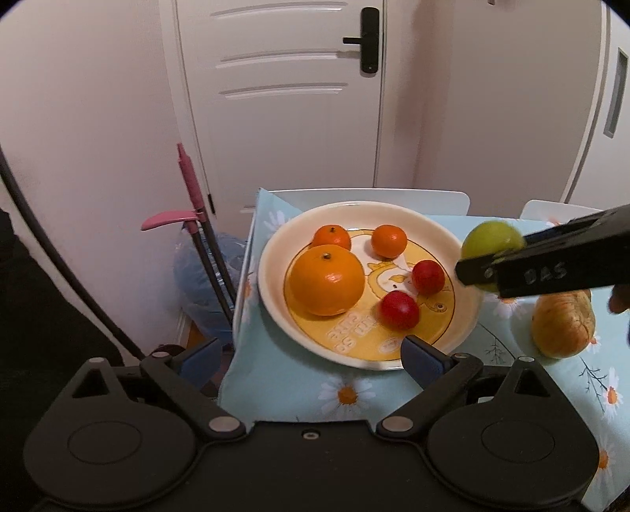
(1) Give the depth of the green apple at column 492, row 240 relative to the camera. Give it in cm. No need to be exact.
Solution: 17 cm.
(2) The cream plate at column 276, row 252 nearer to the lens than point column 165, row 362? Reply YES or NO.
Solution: NO.
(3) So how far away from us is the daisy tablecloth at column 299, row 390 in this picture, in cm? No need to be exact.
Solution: 21 cm.
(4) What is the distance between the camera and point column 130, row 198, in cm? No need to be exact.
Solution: 74 cm.
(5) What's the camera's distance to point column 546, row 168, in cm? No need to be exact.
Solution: 44 cm.
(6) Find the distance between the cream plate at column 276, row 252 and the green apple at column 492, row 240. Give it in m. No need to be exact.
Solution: 0.19 m.
